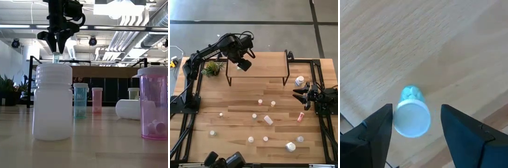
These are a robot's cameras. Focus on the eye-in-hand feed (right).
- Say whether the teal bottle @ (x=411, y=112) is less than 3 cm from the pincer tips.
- Yes
